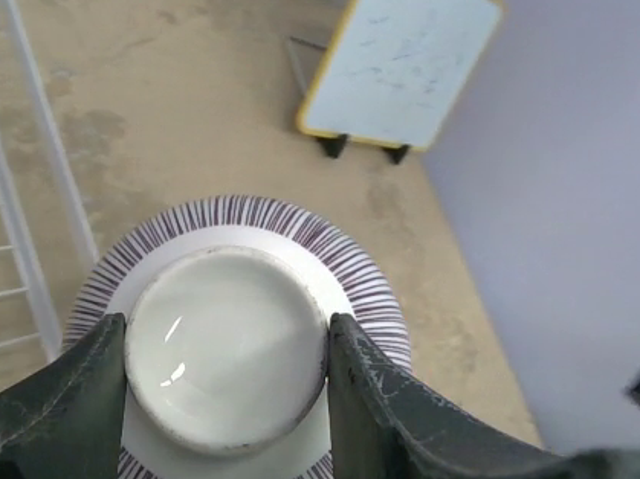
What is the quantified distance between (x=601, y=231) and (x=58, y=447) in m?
0.82

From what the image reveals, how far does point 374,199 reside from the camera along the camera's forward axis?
29.05 inches

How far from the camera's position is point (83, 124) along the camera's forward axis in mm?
438

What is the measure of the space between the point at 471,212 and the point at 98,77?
0.58 m

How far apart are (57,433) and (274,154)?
546 millimetres

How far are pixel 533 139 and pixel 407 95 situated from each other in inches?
8.23

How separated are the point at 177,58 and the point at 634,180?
573mm

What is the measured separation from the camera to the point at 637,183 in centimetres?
76.3

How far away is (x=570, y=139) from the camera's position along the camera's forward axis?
796 millimetres

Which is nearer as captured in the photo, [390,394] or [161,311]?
[390,394]

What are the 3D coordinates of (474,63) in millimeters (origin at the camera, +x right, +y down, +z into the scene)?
(201, -232, 795)

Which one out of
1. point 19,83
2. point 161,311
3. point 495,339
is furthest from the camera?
point 495,339

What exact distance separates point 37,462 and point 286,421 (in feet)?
0.24

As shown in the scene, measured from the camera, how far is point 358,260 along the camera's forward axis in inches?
6.61

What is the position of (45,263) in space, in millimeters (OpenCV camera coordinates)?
(-181, 16, 377)

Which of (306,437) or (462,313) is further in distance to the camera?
(462,313)

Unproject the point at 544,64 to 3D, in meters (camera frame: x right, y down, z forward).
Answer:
(0.293, -0.230, 0.800)

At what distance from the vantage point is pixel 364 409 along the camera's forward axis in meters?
0.09

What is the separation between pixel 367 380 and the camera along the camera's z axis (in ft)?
0.33

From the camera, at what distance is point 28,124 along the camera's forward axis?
1.319 ft

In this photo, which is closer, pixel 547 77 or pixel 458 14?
pixel 458 14

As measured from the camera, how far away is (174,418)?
13.3 cm

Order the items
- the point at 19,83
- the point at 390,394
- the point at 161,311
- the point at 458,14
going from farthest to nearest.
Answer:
the point at 458,14
the point at 19,83
the point at 161,311
the point at 390,394
